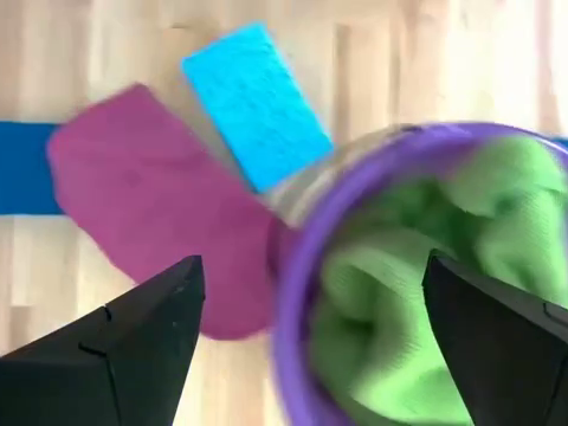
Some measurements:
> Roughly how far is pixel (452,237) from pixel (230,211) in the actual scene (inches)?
5.6
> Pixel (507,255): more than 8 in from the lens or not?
Nope
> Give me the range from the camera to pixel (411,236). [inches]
6.5
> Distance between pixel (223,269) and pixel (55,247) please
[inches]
4.7
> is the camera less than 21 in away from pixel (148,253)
Yep
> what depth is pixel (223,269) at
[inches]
10.5
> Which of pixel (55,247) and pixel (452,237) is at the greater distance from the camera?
pixel (55,247)
